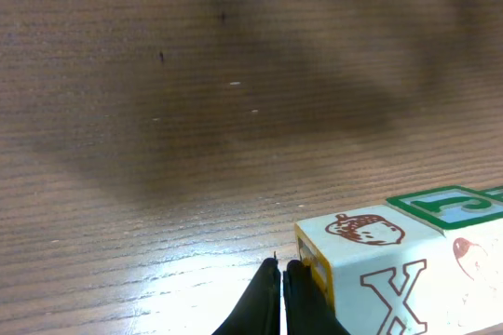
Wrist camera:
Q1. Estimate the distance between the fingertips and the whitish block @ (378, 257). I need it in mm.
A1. 32

